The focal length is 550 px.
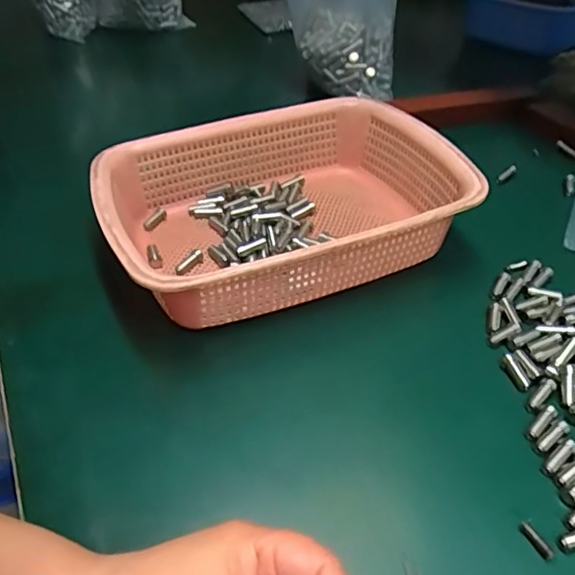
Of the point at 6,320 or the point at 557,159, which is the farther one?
the point at 557,159

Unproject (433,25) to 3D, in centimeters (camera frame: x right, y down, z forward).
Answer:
(29.8, -54.2, 117.9)

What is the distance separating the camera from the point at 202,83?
1192 millimetres

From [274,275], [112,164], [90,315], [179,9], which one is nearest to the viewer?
[274,275]

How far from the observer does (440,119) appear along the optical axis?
2.324 ft

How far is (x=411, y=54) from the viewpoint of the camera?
1.21 m

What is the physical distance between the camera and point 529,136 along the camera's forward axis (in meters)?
0.67

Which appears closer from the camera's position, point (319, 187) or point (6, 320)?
point (6, 320)

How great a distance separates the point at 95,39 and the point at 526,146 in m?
0.80

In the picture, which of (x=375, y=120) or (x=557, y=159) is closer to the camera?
(x=375, y=120)

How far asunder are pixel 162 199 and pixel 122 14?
2.048 feet

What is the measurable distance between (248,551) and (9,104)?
45.42 inches

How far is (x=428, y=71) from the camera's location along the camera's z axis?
1.16 m

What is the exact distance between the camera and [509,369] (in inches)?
15.71

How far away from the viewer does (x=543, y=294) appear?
458mm

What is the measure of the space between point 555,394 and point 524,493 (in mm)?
83

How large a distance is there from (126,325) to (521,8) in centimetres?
87.0

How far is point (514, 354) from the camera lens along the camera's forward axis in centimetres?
40.6

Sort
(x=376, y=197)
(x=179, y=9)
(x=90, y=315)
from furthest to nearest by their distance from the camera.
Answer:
(x=179, y=9) → (x=376, y=197) → (x=90, y=315)

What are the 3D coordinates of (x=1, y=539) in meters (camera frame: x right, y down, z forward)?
(-0.137, 0.120, 0.253)

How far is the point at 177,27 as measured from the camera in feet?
3.44

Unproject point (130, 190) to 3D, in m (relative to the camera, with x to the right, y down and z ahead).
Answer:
(-0.148, -0.091, 0.514)

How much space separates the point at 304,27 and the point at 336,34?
0.04 meters
